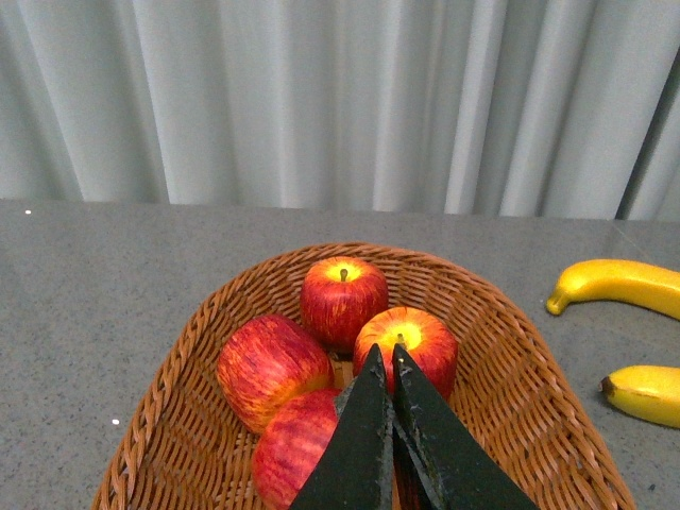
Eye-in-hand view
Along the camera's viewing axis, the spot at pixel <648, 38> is 46.9 cm out.
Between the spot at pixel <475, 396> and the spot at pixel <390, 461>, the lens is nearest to the spot at pixel <390, 461>.
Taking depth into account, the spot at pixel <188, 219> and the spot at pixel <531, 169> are 46.9 cm apart.
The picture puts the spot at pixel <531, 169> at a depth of 56.7 cm.
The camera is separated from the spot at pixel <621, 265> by 41.8 cm.
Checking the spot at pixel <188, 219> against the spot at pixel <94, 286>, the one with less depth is the spot at pixel <94, 286>.
